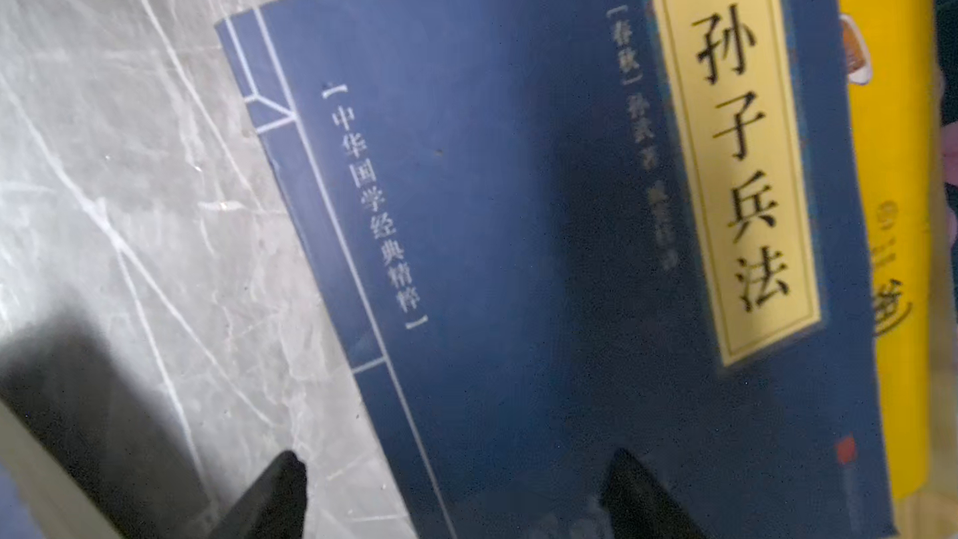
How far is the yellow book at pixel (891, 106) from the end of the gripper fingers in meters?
approximately 0.162 m
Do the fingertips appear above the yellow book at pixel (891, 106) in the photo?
no
